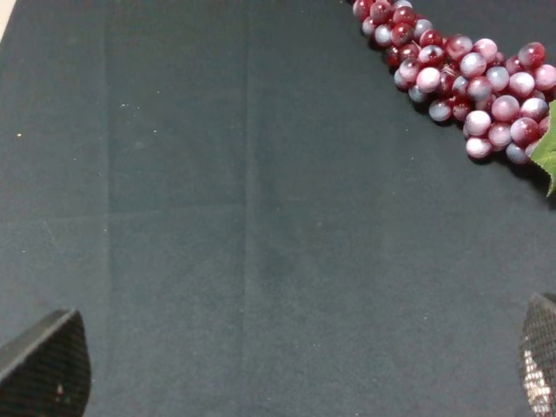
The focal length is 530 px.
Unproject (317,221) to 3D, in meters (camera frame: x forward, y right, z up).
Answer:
(0.395, 0.030, -0.011)

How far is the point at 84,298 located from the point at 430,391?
0.237m

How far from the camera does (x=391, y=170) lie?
417 millimetres

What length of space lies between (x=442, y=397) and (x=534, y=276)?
110mm

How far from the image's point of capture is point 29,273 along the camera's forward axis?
378mm

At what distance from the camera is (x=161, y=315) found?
0.360 m

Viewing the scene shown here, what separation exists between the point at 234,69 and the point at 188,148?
0.311 ft

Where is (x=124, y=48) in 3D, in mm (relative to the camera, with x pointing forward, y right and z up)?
(491, -141, 145)

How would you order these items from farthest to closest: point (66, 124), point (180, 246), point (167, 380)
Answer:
point (66, 124) → point (180, 246) → point (167, 380)

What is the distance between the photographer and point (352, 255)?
38.0 centimetres

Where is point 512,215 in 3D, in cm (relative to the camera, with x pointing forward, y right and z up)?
(39.4, 17.3, -0.7)

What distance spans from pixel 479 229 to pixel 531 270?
0.142 feet

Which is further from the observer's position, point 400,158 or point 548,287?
point 400,158

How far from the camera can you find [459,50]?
0.405 m

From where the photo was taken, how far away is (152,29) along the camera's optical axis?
504 millimetres

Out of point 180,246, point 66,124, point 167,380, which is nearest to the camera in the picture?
point 167,380

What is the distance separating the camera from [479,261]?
376 mm

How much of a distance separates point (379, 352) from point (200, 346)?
4.61 inches

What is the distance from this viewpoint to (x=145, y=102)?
18.00 inches

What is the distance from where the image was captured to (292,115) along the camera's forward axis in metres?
0.447

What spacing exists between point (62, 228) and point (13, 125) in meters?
0.116

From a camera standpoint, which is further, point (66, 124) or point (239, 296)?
point (66, 124)

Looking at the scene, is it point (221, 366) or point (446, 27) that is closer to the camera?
point (221, 366)
